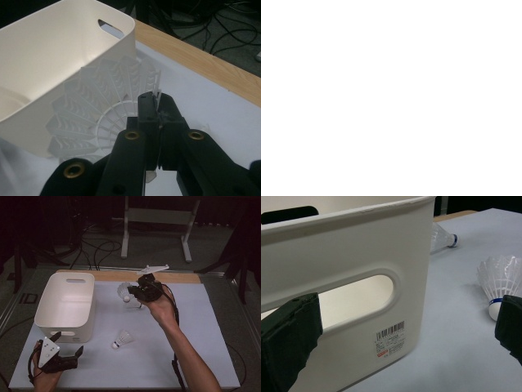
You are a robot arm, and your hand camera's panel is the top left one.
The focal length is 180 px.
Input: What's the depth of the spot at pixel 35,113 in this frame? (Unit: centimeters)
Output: around 22.0 centimeters
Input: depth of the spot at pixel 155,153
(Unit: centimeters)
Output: around 8.0 centimeters
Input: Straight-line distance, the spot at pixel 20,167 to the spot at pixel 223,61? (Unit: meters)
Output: around 0.495 meters
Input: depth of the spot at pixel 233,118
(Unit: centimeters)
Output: around 32.7 centimeters
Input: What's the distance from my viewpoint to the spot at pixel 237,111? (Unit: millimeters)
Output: around 334 millimeters
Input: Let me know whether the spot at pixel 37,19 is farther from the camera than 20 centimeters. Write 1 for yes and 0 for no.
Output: 1
